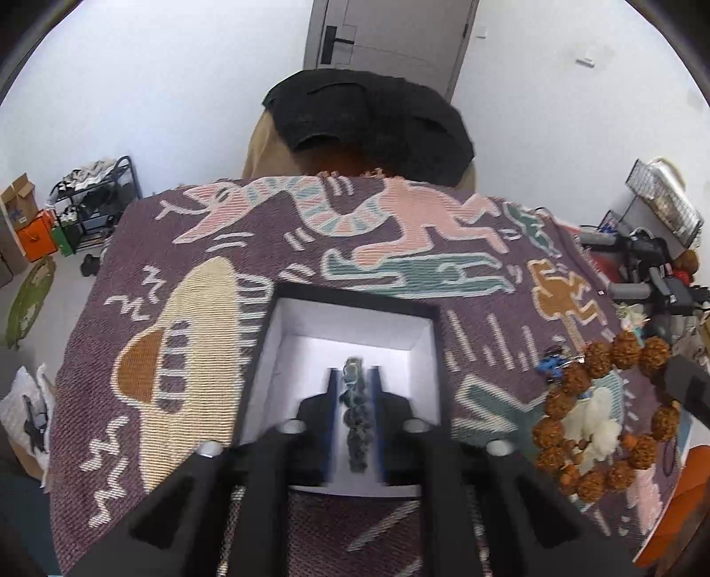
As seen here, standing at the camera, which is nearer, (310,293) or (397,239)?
(310,293)

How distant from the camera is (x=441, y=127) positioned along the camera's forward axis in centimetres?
47.9

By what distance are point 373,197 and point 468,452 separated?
0.329m

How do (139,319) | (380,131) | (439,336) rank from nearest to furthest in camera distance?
(439,336)
(139,319)
(380,131)

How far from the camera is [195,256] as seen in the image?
24.2 centimetres

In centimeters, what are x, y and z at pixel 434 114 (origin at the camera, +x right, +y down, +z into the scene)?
(17.4, -41.6, 47.4)

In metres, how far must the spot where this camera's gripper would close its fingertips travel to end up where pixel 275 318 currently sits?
0.065

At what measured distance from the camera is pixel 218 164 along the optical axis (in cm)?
129.7

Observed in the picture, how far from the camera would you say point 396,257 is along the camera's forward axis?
11.17 inches

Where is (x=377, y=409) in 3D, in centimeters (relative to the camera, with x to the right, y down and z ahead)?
(0.8, 3.7, 9.0)

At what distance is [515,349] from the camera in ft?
0.762

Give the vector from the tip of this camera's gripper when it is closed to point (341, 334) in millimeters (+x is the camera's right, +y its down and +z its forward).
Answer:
(-10, -12, 67)

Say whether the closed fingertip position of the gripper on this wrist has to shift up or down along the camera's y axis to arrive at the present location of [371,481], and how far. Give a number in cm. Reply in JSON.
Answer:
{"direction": "down", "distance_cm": 5.0}

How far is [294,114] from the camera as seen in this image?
391mm

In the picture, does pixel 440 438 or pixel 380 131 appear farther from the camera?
pixel 380 131

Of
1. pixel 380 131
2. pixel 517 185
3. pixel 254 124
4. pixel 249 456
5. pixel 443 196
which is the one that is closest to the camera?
pixel 249 456

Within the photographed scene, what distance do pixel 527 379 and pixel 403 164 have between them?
47.3 cm

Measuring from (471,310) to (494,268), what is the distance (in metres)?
0.091

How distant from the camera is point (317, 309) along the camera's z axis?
6.96 inches

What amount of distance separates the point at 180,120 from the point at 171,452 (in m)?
1.618

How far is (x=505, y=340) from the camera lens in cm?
23.7

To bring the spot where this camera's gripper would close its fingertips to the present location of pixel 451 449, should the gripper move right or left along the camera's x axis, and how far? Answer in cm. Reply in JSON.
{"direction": "right", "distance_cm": 2.8}

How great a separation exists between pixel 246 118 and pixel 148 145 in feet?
2.009

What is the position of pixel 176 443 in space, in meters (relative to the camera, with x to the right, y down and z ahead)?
(-0.120, 0.093, 0.136)

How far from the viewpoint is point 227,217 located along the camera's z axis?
28.4 centimetres

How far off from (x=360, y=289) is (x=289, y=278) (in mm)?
66
